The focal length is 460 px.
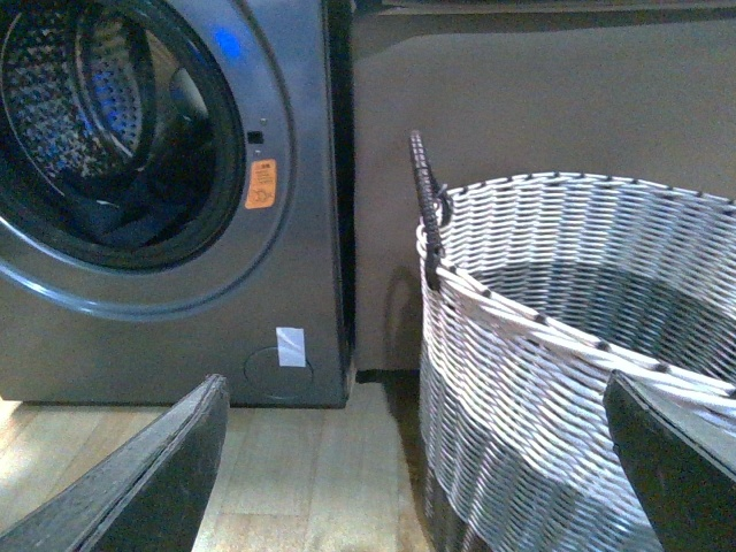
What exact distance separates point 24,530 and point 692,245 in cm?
59.7

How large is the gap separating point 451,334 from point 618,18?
0.295 metres

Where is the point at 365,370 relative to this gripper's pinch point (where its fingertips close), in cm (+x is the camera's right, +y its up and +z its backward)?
(-1.3, -10.5, -55.5)

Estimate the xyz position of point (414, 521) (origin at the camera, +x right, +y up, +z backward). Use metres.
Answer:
(0.061, -0.316, -0.600)

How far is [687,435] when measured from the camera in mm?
76

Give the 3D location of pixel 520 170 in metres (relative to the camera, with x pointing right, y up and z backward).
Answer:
(0.158, 0.115, -0.476)

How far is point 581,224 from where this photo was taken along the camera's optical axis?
1.670 ft

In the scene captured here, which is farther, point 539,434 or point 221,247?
point 221,247

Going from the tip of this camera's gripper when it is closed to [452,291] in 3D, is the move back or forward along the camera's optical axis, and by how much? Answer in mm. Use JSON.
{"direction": "forward", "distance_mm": 215}

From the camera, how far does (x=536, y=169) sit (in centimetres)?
47.5

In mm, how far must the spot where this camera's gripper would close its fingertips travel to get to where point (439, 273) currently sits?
236

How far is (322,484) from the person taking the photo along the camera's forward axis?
2.110 feet

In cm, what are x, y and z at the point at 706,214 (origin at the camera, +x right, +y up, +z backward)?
(35.9, 7.1, -48.1)

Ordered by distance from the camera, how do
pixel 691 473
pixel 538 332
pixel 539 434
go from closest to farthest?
pixel 691 473
pixel 538 332
pixel 539 434

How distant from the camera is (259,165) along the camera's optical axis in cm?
49.0

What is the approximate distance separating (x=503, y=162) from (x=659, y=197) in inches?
6.83

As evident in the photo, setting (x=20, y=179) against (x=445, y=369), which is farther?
(x=20, y=179)

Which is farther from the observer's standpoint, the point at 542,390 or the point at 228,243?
the point at 228,243

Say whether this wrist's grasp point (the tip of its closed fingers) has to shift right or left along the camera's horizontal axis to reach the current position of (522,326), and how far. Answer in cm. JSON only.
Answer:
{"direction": "right", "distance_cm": 8.4}

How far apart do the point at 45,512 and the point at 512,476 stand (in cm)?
35.2

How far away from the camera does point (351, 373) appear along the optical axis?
661 millimetres

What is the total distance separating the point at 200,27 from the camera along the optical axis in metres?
0.421

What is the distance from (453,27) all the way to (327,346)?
390 millimetres

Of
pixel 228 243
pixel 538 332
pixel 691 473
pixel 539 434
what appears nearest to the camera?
pixel 691 473

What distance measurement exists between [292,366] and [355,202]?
0.237 meters

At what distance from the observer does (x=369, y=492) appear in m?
0.632

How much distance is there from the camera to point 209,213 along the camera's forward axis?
0.542m
